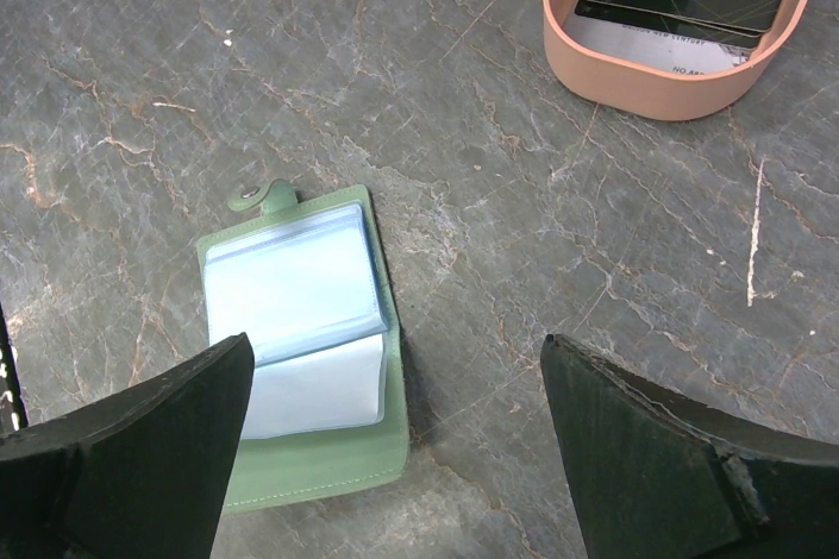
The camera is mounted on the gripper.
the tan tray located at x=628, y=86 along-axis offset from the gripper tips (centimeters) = 12.9
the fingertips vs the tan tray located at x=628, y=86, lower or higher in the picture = lower
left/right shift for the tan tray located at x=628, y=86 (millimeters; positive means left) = -102
